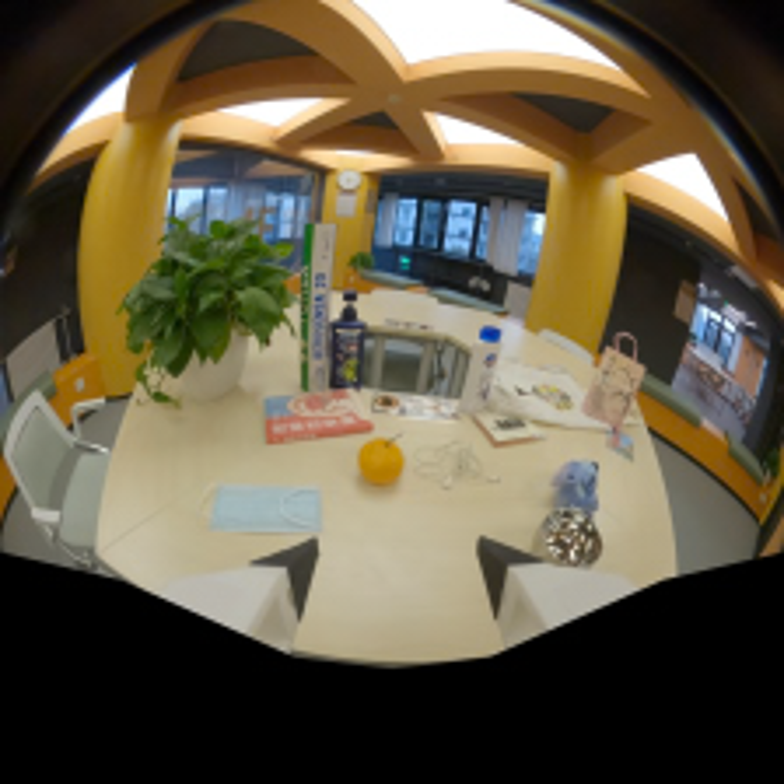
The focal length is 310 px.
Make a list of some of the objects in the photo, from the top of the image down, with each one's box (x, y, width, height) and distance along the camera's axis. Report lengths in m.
green potted plant: [119, 217, 179, 189], 0.427 m
upright book: [301, 224, 35, 168], 0.545 m
green potted plant: [343, 252, 31, 35], 4.671 m
dark blue pump bottle: [329, 290, 39, 98], 0.647 m
white bottle: [458, 326, 42, 87], 0.639 m
white office chair: [539, 329, 56, 35], 1.341 m
pink paper bag: [581, 332, 63, 98], 0.711 m
red book: [262, 388, 112, 56], 0.600 m
upright book: [472, 410, 74, 38], 0.654 m
orange fruit: [357, 438, 49, 48], 0.459 m
white cable: [413, 441, 87, 49], 0.555 m
blue plush toy: [553, 462, 45, 49], 0.427 m
blue face mask: [210, 486, 112, 46], 0.389 m

